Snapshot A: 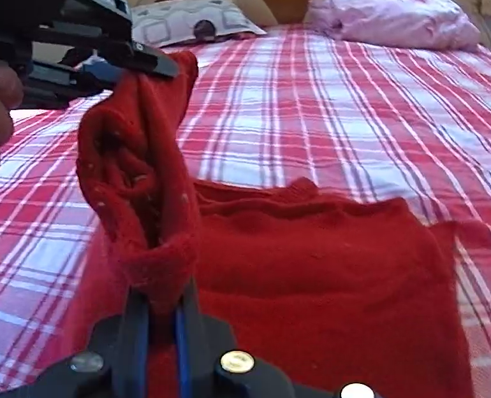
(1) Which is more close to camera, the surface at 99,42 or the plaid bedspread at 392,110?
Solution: I'd say the surface at 99,42.
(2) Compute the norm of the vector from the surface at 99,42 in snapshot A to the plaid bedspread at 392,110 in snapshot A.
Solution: Approximately 533 mm.
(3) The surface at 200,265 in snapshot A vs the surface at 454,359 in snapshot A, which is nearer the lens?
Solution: The surface at 454,359 in snapshot A, by the look of it.
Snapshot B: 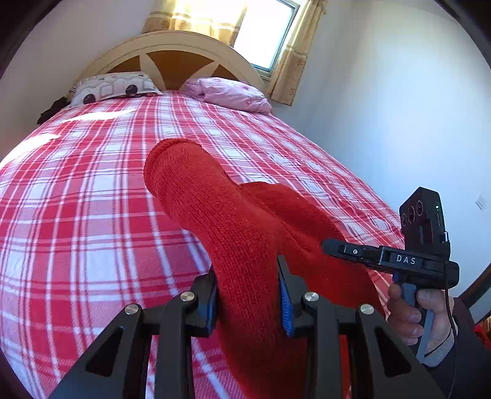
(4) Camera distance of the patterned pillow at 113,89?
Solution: The camera is 702 mm from the patterned pillow at 113,89.
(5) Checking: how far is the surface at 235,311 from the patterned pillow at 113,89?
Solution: Somewhere around 1226 mm.
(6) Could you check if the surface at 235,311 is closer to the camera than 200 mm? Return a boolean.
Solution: true
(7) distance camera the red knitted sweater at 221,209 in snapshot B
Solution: Its depth is about 109 mm.
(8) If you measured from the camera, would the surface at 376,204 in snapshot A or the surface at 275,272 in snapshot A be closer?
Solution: That's the surface at 275,272 in snapshot A.
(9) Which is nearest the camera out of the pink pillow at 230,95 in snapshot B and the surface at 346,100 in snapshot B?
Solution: The pink pillow at 230,95 in snapshot B is nearer the lens.
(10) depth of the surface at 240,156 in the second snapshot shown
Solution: About 514 mm from the camera.
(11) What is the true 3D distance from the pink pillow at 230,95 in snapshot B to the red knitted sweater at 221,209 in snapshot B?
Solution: Looks like 1194 mm.
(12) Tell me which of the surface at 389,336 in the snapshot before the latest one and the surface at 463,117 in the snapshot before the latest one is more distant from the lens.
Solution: The surface at 463,117 in the snapshot before the latest one, I'd say.
